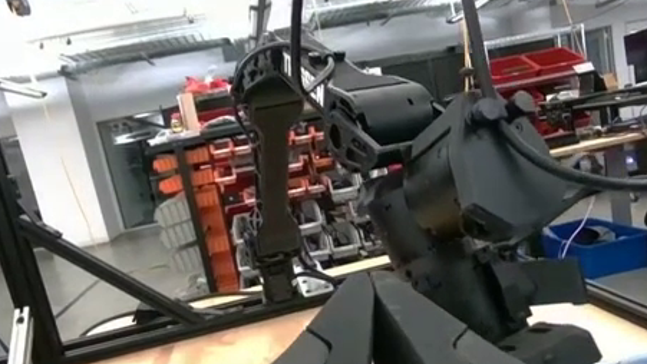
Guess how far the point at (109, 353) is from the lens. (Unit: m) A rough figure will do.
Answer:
0.7 metres.
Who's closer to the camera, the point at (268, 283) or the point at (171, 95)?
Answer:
The point at (268, 283).
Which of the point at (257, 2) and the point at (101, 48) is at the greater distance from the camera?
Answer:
The point at (101, 48).
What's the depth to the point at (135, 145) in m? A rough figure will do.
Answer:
4.8 metres.
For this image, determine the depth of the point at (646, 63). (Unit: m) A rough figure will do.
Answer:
4.2 metres.
